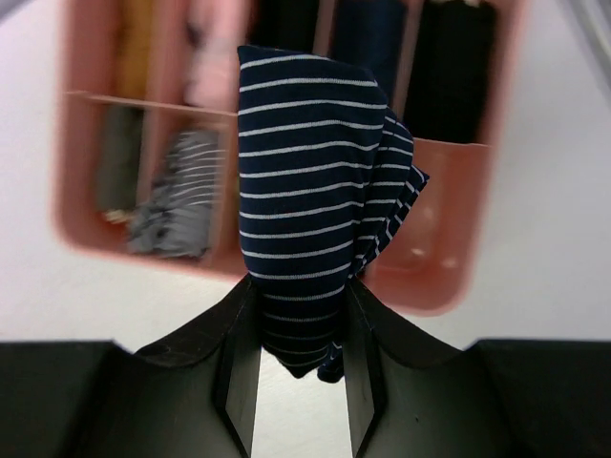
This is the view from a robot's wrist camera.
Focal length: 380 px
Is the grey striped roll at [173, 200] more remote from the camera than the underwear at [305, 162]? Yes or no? Yes
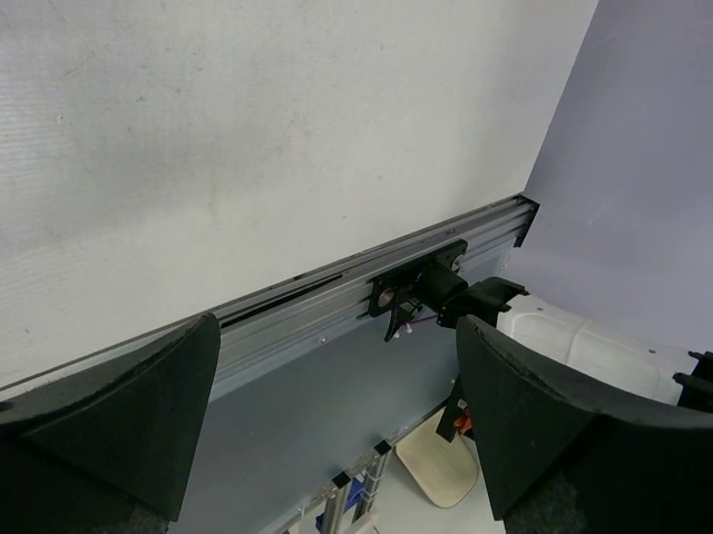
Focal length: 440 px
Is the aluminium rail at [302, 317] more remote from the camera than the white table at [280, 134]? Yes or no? Yes
